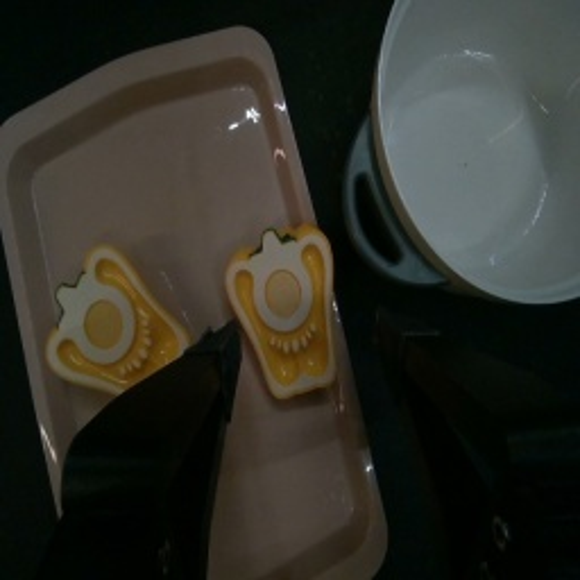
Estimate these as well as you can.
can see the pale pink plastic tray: Yep.
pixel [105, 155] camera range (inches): 7.2
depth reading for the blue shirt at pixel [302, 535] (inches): No blue shirt in this image.
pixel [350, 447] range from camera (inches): 6.8
